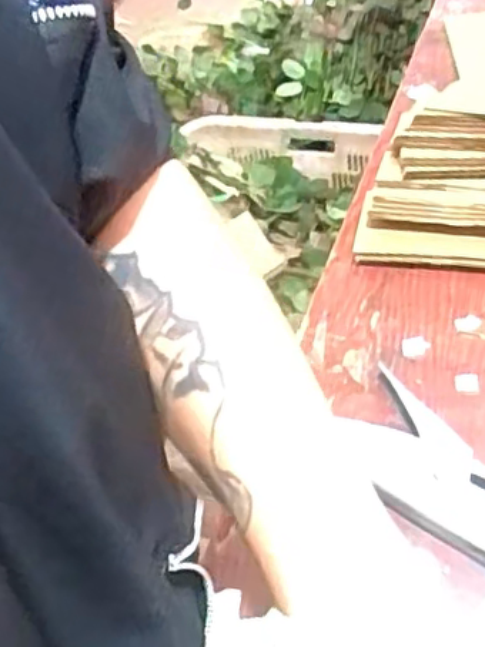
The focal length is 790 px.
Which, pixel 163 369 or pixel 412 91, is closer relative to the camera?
pixel 163 369

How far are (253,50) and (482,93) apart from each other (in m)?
1.60

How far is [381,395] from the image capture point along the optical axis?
0.54 metres

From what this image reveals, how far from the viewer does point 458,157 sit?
2.014ft

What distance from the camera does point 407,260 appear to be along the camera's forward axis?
23.60 inches

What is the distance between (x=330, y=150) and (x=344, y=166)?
45mm

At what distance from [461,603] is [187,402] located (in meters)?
0.23

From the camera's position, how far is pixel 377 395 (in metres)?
0.54

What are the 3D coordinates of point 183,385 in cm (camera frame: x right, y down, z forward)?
(-2.1, 2.2, 30.3)

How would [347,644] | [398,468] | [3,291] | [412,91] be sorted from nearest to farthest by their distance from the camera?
[3,291]
[347,644]
[398,468]
[412,91]

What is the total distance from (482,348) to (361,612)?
202 mm

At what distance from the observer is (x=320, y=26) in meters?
1.83

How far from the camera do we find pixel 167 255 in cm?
31.7

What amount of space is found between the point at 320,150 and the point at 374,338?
39.00 inches

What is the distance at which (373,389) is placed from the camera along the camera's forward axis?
21.23 inches

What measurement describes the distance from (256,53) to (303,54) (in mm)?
341

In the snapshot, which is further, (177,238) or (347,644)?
(347,644)

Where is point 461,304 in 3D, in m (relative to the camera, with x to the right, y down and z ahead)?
(0.163, -0.014, 0.573)

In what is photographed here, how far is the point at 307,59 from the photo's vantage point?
181.3cm

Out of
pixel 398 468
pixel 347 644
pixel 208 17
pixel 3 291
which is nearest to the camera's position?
pixel 3 291

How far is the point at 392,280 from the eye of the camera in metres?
0.60

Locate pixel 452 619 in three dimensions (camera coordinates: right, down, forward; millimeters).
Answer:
(115, 160, 430)

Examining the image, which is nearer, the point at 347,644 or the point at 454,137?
the point at 347,644
